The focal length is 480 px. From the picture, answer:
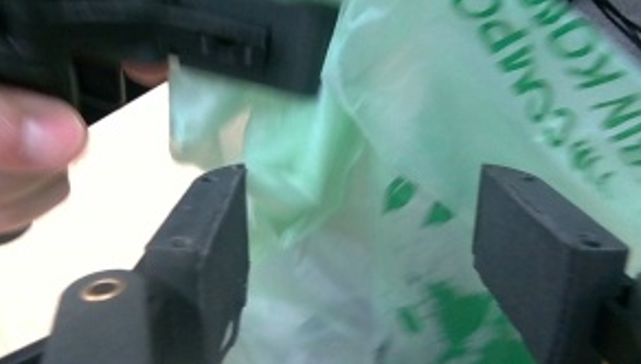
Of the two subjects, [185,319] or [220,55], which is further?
[220,55]

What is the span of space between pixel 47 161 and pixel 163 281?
0.229 feet

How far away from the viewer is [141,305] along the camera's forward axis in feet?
0.203

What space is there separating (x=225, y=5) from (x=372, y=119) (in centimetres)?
4.8

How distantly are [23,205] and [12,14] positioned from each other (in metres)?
0.072

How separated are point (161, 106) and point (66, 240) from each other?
17.3cm

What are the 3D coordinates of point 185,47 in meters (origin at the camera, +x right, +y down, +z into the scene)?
(-0.031, -0.031, 0.110)

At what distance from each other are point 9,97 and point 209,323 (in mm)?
79

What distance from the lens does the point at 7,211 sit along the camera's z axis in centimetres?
14.6

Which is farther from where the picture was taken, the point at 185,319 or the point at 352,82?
the point at 352,82

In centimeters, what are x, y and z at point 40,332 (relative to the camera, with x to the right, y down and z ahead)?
(-20.5, 11.0, 35.2)

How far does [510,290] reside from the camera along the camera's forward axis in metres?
0.087

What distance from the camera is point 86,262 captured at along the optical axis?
388 mm

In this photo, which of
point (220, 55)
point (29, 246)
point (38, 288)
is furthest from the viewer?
point (29, 246)

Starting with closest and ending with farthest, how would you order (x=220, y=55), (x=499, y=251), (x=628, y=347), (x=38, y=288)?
(x=628, y=347), (x=499, y=251), (x=220, y=55), (x=38, y=288)

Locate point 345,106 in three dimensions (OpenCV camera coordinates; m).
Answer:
(0.007, -0.020, 0.123)

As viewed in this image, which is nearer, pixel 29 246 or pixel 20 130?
pixel 20 130

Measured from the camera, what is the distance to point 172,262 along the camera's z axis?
0.070 meters

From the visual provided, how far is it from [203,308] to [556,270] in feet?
0.176

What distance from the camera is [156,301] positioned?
0.071 metres

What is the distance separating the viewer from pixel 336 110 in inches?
4.92

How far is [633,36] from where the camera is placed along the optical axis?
1.400m

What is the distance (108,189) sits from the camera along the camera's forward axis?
0.440 metres
